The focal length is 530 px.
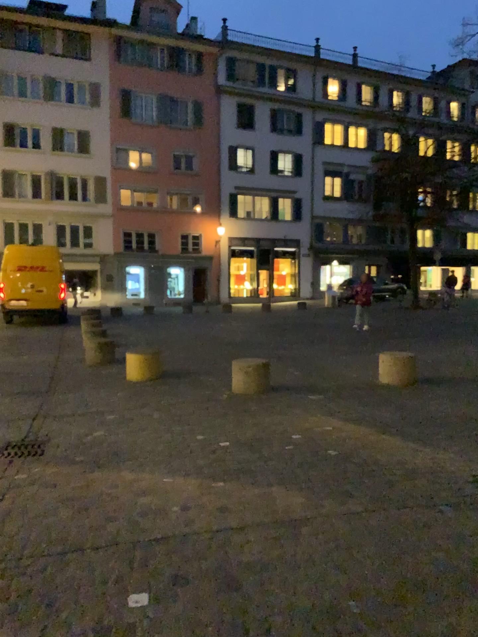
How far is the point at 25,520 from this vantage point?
3143 mm

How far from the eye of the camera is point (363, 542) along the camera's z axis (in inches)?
109

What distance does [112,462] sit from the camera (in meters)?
4.11

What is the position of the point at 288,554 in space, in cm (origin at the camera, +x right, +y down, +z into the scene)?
(25, 122, 265)

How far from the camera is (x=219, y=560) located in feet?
8.57

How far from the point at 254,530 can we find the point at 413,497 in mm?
1133

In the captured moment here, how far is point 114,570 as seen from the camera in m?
2.54

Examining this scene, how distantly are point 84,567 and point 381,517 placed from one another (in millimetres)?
1653

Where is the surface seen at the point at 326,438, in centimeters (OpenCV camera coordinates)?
(77, 111, 465)

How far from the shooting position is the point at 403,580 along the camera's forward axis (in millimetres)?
2426

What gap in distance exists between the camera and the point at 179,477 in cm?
376

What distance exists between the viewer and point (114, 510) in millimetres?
3238

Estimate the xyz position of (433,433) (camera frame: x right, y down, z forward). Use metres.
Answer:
(1.80, 1.12, 4.89)

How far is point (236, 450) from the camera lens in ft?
14.2
